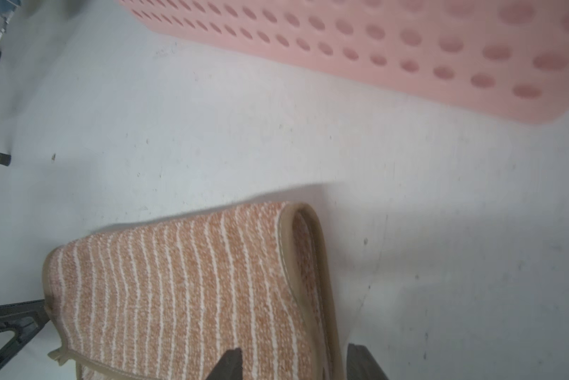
If the gripper were to line up with the dishcloth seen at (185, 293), would it shift left or right? left
What is the depth gap between the gripper fingertips and the dishcloth, along the approach direction only, in centimeters? A rough figure will do. 6
